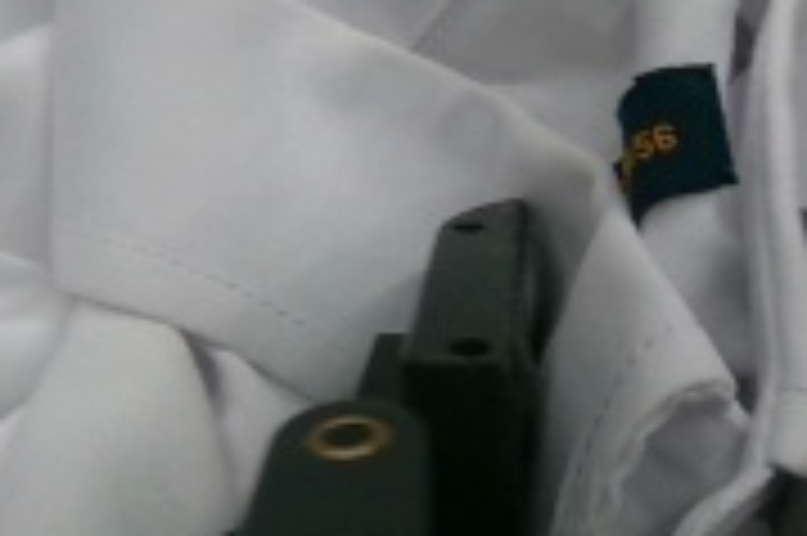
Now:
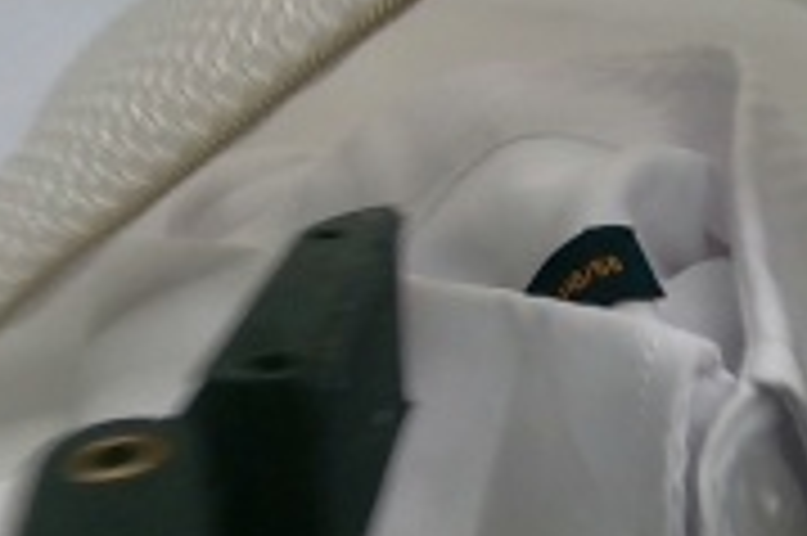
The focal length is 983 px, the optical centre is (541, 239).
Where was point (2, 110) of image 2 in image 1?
out of view
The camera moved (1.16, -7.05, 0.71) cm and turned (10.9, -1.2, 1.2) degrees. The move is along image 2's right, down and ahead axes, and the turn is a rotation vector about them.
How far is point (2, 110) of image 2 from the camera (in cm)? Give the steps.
Match in image 1: out of view, so can't triangulate
Depth by eye: about 29.8 cm
